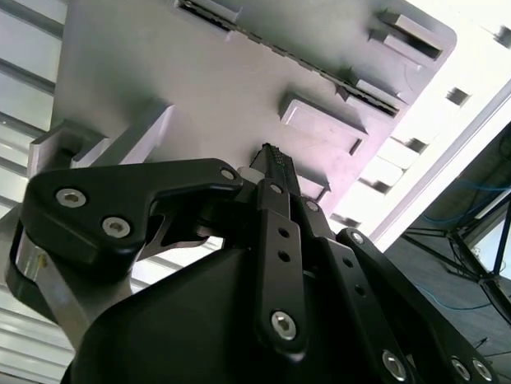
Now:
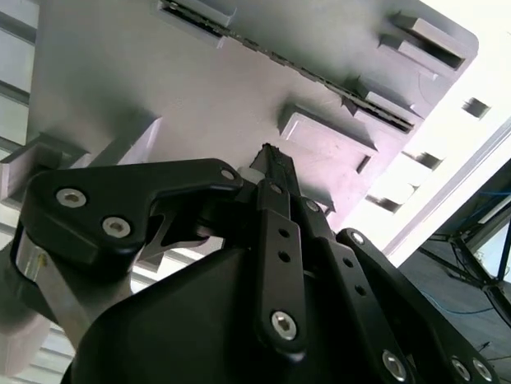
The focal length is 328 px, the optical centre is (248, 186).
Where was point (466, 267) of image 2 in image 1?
[463, 262]
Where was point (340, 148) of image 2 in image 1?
[334, 132]
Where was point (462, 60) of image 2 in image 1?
[440, 51]
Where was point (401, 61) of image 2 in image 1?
[388, 54]
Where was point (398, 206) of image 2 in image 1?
[389, 188]
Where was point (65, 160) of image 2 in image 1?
[86, 143]
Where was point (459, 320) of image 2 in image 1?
[457, 317]
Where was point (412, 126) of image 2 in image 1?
[398, 111]
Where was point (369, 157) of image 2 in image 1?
[360, 140]
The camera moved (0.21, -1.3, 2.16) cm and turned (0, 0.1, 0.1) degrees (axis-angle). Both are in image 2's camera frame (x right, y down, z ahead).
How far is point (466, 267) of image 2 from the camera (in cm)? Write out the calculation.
Match in image 1: (463, 262)
Lens distortion: small
With the camera's turn undone = (463, 262) rotated by (0, -0.1, -0.1) degrees = (462, 262)
Parallax in y = 262 − 267 = -5 px, too small to triangulate
Depth ≈ 103.6 cm
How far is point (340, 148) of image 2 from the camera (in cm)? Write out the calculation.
Match in image 1: (334, 132)
Lens distortion: small
With the camera's turn undone = (334, 132) rotated by (0, -0.1, -0.1) degrees = (333, 132)
Parallax in y = 132 − 148 = -16 px
Pixels from centre = 132 − 186 = -54 px
Depth = (focal length × move down − pixels from centre × move ahead) ÷ parallax = (328 × (-1.3) − (-54) × 2.16) ÷ (-16) = (-426.4 − (-116.64)) ÷ (-16) = -309.76 ÷ (-16) = 19.4 cm
